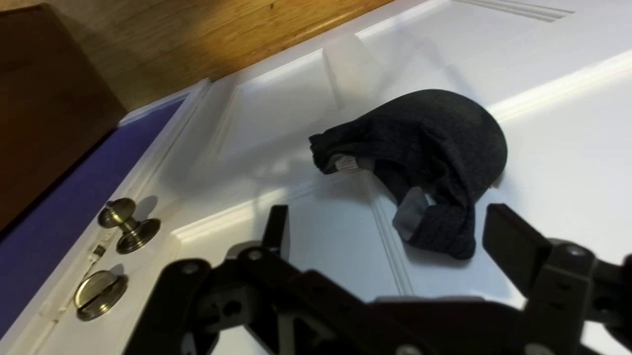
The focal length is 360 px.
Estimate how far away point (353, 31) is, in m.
1.10
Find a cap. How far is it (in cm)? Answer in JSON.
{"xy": [440, 140], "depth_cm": 32.1}
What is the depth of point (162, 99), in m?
1.36
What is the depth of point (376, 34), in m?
0.97
